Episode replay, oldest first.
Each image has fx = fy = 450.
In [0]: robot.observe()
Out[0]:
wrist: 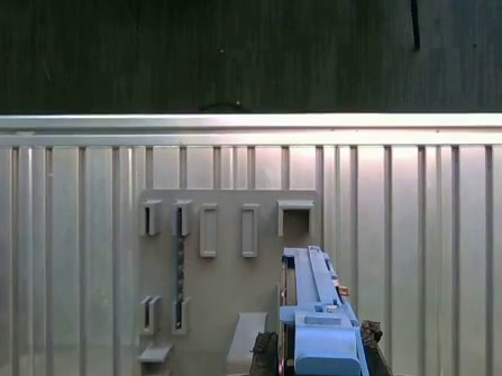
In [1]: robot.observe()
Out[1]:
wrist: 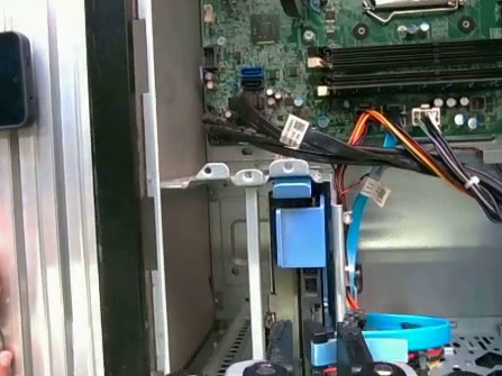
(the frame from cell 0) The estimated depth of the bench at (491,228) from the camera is 19.7 inches.
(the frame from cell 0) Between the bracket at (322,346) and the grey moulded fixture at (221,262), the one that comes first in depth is the bracket.
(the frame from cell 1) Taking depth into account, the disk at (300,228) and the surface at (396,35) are 7.6 inches apart.
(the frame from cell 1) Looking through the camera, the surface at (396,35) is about 12.3 inches away.
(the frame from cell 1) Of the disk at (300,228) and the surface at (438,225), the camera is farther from the surface at (438,225).
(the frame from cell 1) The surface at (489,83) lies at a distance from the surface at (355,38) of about 3.9 inches.
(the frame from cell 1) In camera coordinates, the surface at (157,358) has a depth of 7.9 inches.
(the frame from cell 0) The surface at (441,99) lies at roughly 50.8 inches from the camera.
